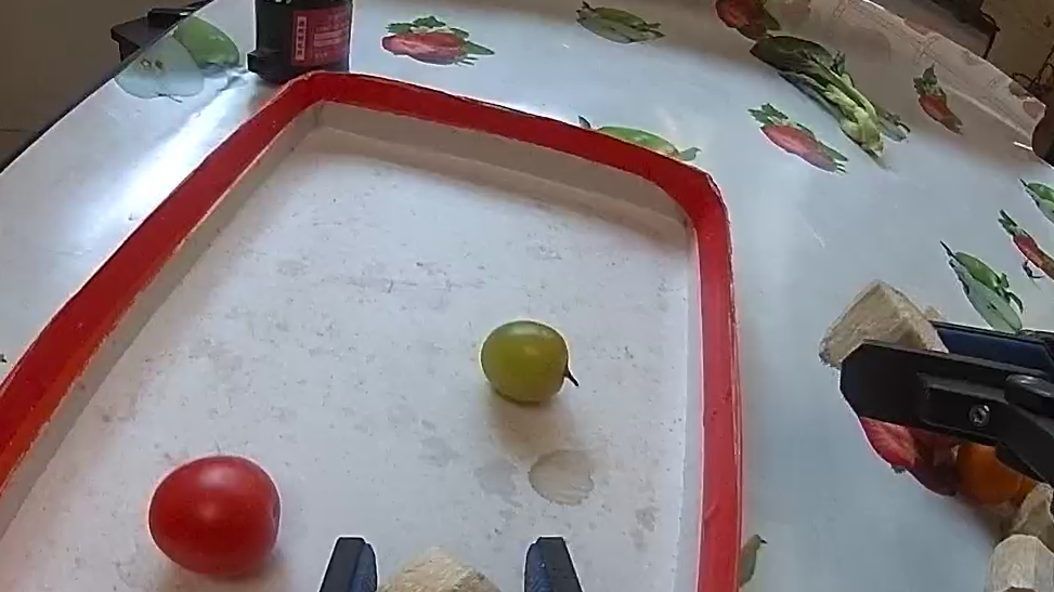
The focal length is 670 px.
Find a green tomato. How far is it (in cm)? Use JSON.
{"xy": [524, 359], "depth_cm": 20.5}
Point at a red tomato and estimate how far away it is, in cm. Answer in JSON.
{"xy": [213, 500], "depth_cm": 15.3}
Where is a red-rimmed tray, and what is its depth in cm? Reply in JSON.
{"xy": [715, 324], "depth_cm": 23.3}
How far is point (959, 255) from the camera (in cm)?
35.5
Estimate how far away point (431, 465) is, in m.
0.199
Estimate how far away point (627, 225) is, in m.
0.293
